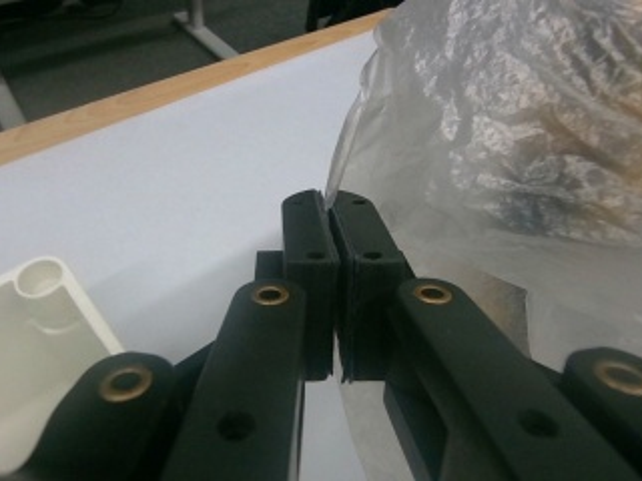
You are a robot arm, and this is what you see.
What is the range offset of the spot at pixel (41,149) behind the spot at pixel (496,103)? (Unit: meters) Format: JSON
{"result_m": 0.159}
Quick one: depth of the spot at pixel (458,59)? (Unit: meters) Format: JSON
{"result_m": 0.164}
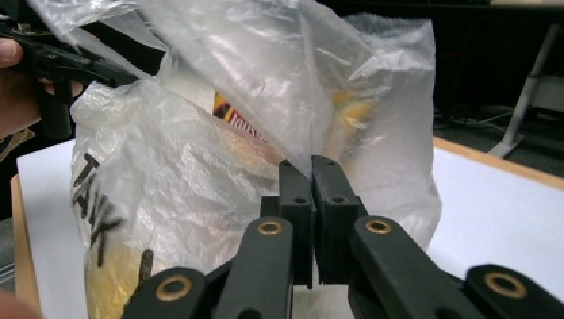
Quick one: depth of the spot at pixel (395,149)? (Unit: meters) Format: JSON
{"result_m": 0.155}
